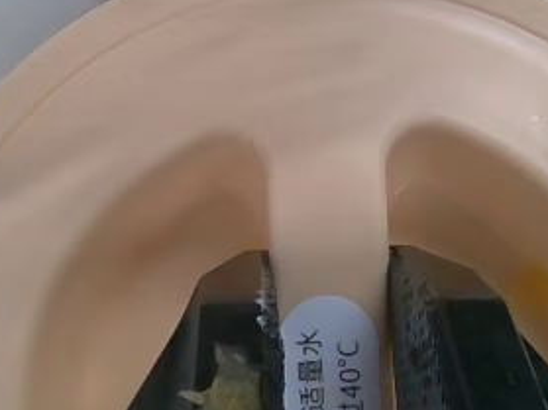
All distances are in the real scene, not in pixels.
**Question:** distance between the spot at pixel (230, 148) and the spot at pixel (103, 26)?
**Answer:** 27 mm

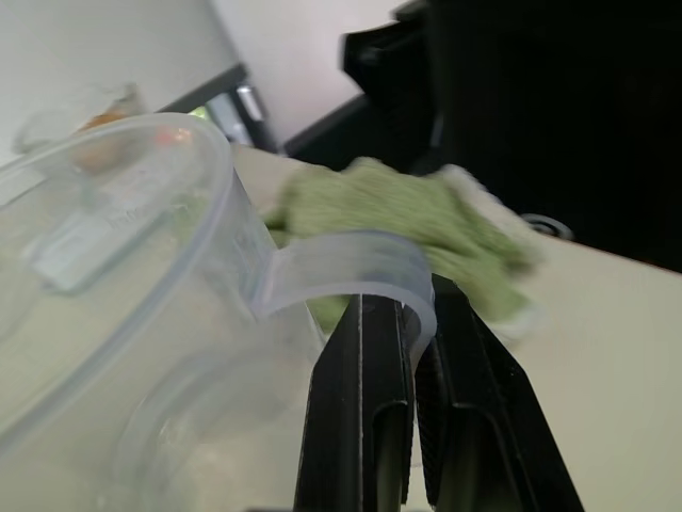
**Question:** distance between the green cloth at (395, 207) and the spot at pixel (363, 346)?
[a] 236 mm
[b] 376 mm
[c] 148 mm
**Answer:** c

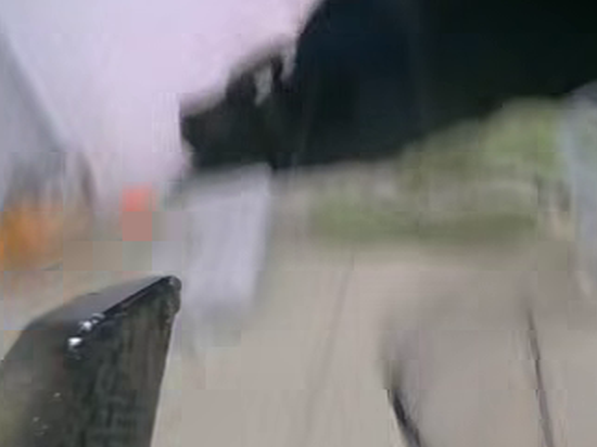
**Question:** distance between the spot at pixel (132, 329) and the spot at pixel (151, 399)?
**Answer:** 11 mm

